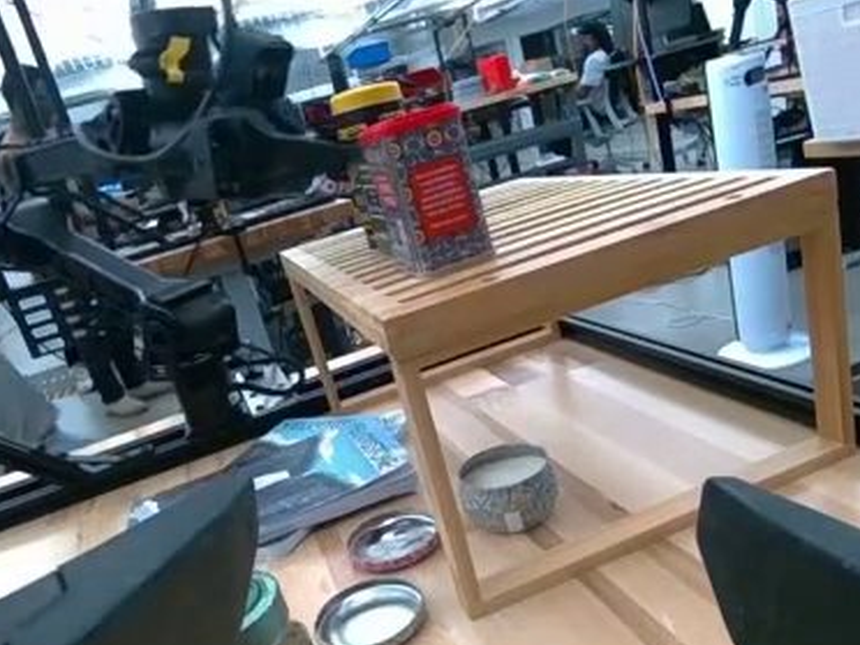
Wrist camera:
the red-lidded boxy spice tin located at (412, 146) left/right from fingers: Left 0.5 in
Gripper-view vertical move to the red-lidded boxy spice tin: Up
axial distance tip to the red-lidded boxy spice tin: 11.7 in
